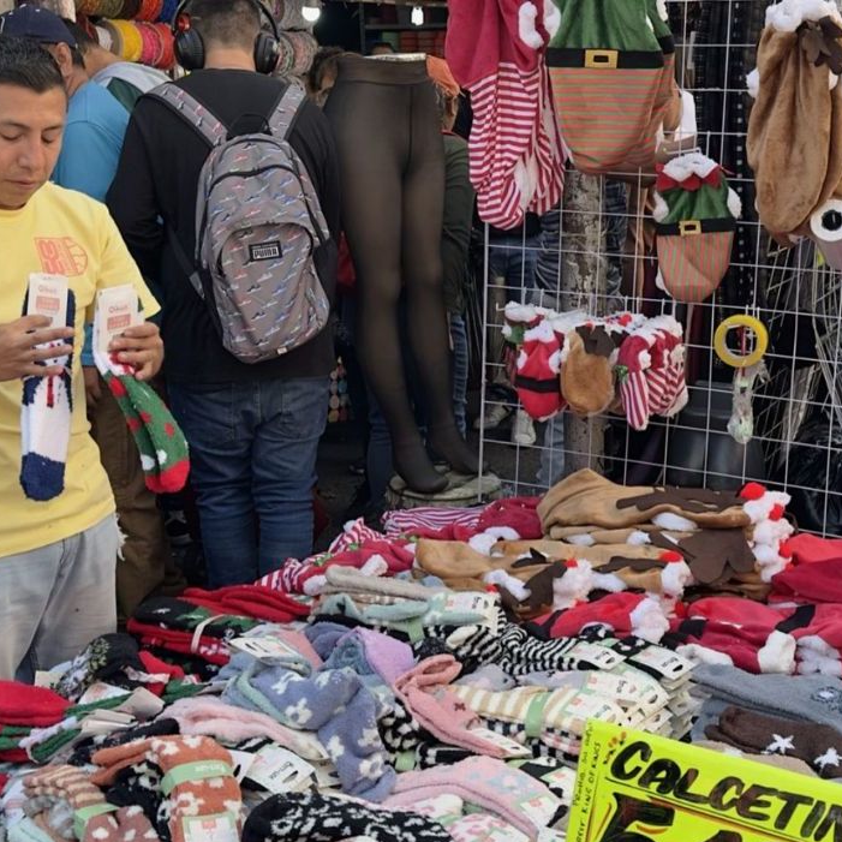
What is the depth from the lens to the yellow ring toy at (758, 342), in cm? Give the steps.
Opposite edges: (712, 341), (768, 341)
True span across the line of sight ~ 17.1 cm
Apparent span = 768 - 712 = 56 px
Focal length ~ 1270 px
Distance from the camera = focal length * true span / apparent span = 1270 * 17.1 / 56 = 387.8 cm
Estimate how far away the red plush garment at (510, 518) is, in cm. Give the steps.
Opposite edges: (475, 525), (541, 525)
True span across the line of sight ~ 18.0 cm
Apparent span = 541 - 475 = 66 px
Distance from the camera = focal length * true span / apparent span = 1270 * 18.0 / 66 = 346.4 cm
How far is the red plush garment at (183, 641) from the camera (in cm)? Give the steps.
Opposite edges: (127, 631), (230, 654)
True span across the line of sight ~ 21.6 cm
Apparent span = sqrt((230 - 127)**2 + (654 - 631)**2) = 106 px
Distance from the camera = focal length * true span / apparent span = 1270 * 21.6 / 106 = 258.8 cm
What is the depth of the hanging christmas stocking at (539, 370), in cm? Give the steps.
Opposite edges: (542, 319), (543, 421)
True span across the line of sight ~ 30.7 cm
Apparent span = sqrt((543 - 542)**2 + (421 - 319)**2) = 102 px
Distance from the camera = focal length * true span / apparent span = 1270 * 30.7 / 102 = 382.2 cm
